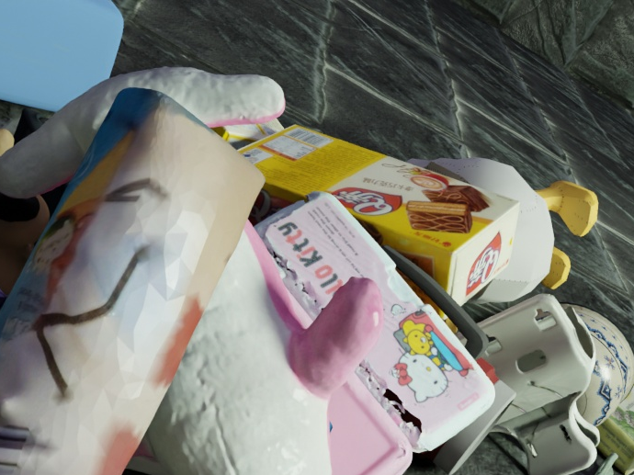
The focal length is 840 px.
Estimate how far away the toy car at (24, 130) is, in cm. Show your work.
Edges: (26, 108), (53, 212)
Real size ~ 7.6 cm
Size in pixels = sqrt((53 - 26)**2 + (212 - 108)**2) = 107 px
Distance from the camera = focal length * real size / size in pixels = 840 * 7.6 / 107 = 59.7 cm
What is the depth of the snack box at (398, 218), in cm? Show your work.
Edges: (240, 148), (511, 249)
Real size ~ 23.8 cm
Size in pixels = sqrt((511 - 240)**2 + (249 - 148)**2) = 289 px
Distance from the camera = focal length * real size / size in pixels = 840 * 23.8 / 289 = 69.2 cm
